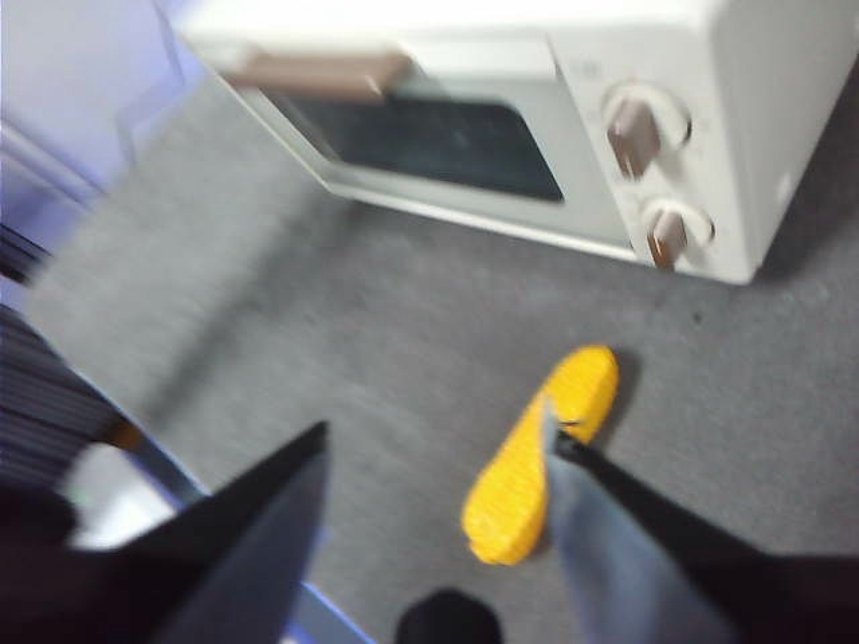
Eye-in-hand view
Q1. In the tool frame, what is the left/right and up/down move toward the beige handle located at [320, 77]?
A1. Left: 0.059 m; up: 0.076 m

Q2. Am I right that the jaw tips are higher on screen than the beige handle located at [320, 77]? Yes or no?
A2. No

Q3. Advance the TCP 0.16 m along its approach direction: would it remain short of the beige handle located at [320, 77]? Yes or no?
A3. Yes

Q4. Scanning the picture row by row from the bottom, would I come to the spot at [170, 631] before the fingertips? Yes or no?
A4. Yes

